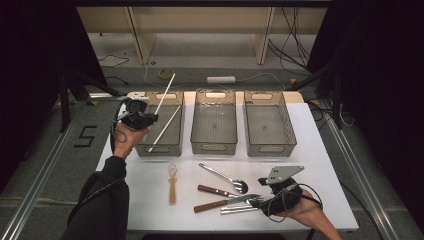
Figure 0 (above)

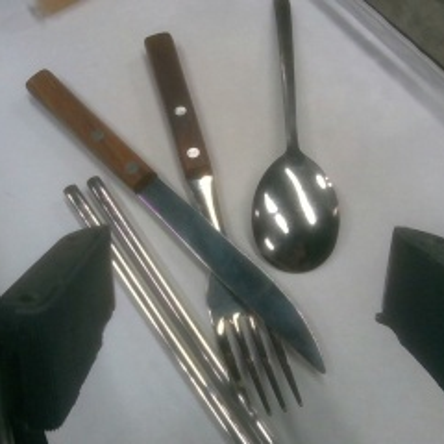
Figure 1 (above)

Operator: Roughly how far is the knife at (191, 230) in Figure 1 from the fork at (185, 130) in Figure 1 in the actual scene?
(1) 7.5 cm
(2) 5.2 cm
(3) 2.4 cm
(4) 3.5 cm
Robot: 2
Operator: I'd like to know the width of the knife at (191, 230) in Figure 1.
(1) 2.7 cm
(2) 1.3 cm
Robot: 2
